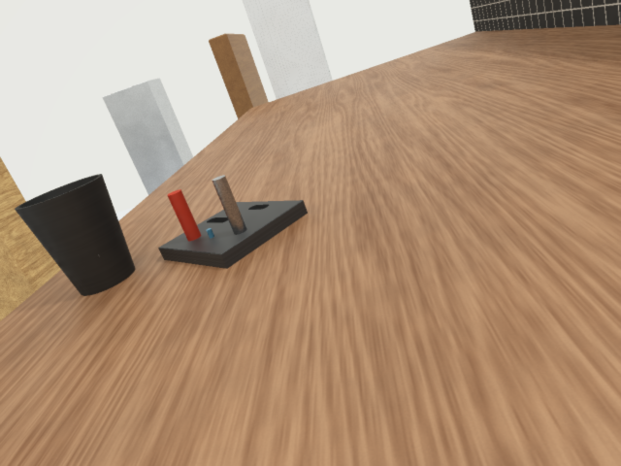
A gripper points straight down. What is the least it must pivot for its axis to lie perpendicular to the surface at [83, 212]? 83 deg
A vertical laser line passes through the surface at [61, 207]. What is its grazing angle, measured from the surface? 7 deg
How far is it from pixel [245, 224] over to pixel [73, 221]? 13 cm
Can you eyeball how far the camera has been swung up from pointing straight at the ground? 70 deg
